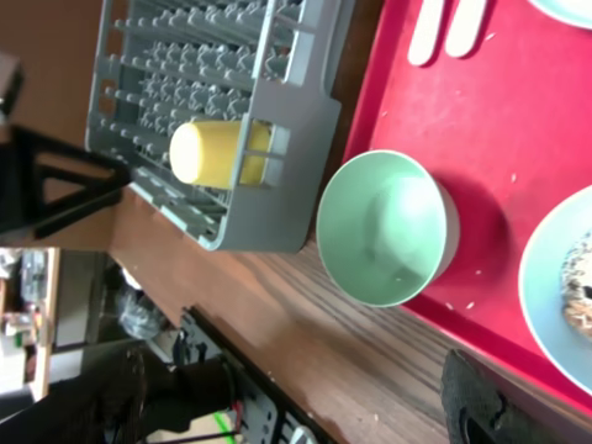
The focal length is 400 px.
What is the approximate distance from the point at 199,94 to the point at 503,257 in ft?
1.441

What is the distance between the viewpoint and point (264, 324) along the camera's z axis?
18.84 inches

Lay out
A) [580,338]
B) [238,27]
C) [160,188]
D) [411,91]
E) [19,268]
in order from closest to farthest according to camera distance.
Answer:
1. [580,338]
2. [411,91]
3. [238,27]
4. [160,188]
5. [19,268]

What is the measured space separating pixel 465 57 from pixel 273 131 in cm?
16.7

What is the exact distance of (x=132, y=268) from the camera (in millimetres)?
796

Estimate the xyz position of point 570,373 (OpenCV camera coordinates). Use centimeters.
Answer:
(14.6, 8.0, 21.2)

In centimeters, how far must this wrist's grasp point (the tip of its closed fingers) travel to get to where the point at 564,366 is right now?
19.3

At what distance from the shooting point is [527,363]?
0.262 metres

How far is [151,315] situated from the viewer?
2257 mm

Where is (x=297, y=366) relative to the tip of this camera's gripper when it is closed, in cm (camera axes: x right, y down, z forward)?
(0.3, 12.3, 34.0)

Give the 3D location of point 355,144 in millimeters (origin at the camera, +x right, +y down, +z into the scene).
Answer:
(54, -70, 366)

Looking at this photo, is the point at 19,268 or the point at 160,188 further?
the point at 19,268

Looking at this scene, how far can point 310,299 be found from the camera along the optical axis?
422 millimetres

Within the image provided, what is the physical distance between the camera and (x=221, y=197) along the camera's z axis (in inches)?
21.37

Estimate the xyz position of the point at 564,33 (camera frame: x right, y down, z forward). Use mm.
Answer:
(171, -120, 254)

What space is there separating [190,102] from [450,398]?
0.570m

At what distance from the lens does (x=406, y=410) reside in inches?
13.18

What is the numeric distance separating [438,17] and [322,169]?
168mm

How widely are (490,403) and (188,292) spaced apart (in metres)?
0.589

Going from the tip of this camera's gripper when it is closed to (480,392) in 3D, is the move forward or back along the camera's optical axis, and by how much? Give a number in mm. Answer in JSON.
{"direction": "back", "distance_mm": 19}

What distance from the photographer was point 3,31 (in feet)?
2.245

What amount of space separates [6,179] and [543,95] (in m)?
0.347

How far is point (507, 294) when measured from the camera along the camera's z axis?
277mm

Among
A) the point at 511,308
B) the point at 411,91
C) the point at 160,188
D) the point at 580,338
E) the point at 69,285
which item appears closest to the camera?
the point at 580,338

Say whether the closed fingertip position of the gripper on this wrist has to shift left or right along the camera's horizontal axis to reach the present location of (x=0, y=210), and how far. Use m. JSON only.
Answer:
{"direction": "left", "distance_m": 0.181}

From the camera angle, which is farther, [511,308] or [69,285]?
[69,285]

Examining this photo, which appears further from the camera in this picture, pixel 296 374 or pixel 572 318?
pixel 296 374
